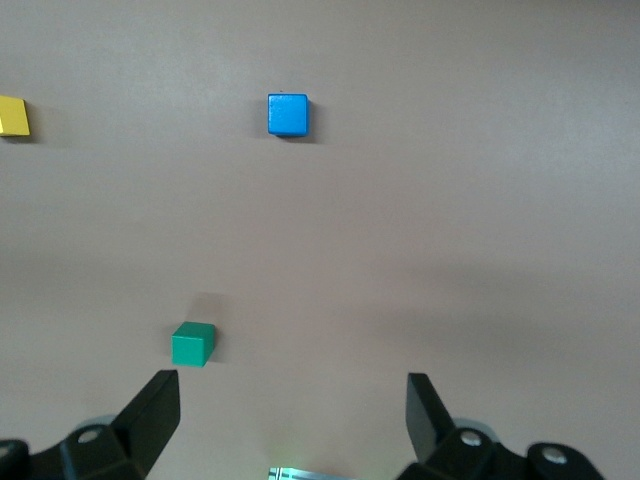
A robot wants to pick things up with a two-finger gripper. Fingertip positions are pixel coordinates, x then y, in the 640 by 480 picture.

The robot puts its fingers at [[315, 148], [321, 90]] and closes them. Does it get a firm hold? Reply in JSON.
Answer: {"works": false, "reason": "slips"}

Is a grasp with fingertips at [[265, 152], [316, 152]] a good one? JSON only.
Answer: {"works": false, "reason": "misses"}

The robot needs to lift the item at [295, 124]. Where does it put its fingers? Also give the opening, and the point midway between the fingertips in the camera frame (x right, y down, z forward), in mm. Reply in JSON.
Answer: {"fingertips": [[264, 116], [317, 117]], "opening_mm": 71, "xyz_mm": [-43, -169, 524]}

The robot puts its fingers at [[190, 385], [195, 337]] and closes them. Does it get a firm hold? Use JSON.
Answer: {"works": false, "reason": "finger_hits_object"}

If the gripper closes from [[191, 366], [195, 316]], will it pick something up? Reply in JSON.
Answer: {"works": true}

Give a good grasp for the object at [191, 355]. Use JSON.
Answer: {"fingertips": [[171, 323], [209, 365]]}

